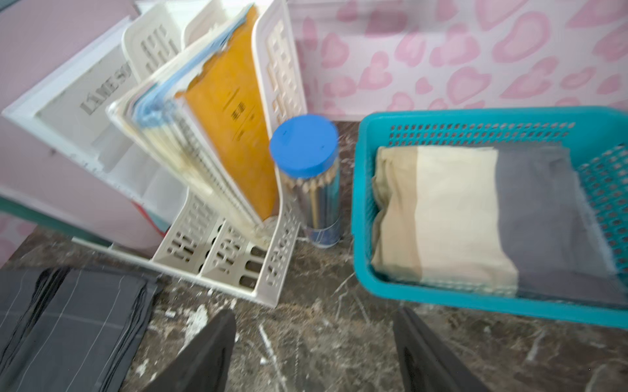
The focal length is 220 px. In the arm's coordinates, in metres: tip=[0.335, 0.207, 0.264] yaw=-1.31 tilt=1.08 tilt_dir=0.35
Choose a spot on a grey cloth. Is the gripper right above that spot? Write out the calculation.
Grey cloth: pixel (548, 237)
Going straight down, the gripper lands at: (342, 349)
Error right in the image ≈ 0.276 m
Error up in the image ≈ 0.115 m
Image right, in the arm's axes = (cos(yaw), sin(yaw)) = (cos(-1.31), sin(-1.31)) = (0.258, -0.966)
Image up, in the arm's axes = (-sin(yaw), cos(yaw)) = (0.966, 0.258)
Move = error right × image right + error up × image up = 0.276 × (0.258, -0.966) + 0.115 × (0.966, 0.258) = (0.182, -0.237) m
New position = tip + move = (0.335, 0.207) + (0.182, -0.237) = (0.517, -0.030) m
Length of the move = √(0.182² + (-0.237)²) = 0.299 m
Lined up (within 0.02 m)? 0.299 ≥ 0.02, so no
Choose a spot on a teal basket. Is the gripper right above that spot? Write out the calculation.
Teal basket: pixel (391, 131)
Going straight down, the gripper lands at: (342, 349)
Error right in the image ≈ 0.104 m
Error up in the image ≈ 0.283 m
Image right, in the arm's axes = (cos(yaw), sin(yaw)) = (cos(-1.31), sin(-1.31)) = (0.258, -0.966)
Image up, in the arm's axes = (-sin(yaw), cos(yaw)) = (0.966, 0.258)
Move = error right × image right + error up × image up = 0.104 × (0.258, -0.966) + 0.283 × (0.966, 0.258) = (0.300, -0.027) m
New position = tip + move = (0.335, 0.207) + (0.300, -0.027) = (0.635, 0.180) m
Length of the move = √(0.300² + (-0.027)²) = 0.301 m
Lined up (within 0.02 m)? 0.301 ≥ 0.02, so no
